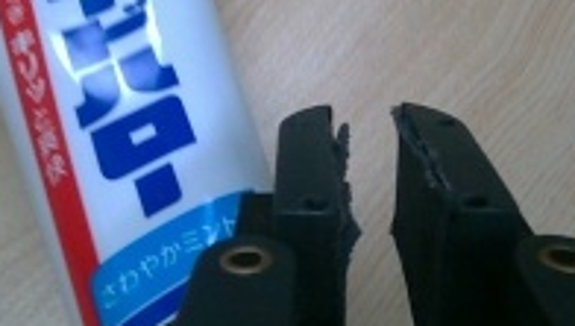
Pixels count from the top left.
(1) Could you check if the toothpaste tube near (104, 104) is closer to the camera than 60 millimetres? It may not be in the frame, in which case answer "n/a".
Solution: No
